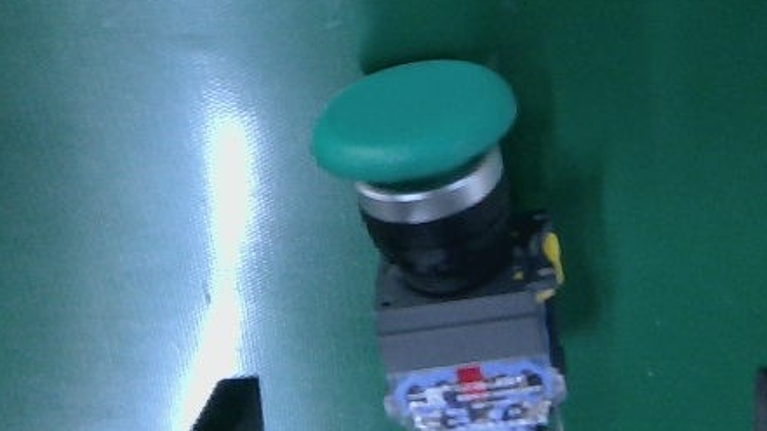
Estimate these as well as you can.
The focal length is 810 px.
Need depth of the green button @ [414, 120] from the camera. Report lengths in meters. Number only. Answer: 0.148
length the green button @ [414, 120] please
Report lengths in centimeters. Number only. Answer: 3.9
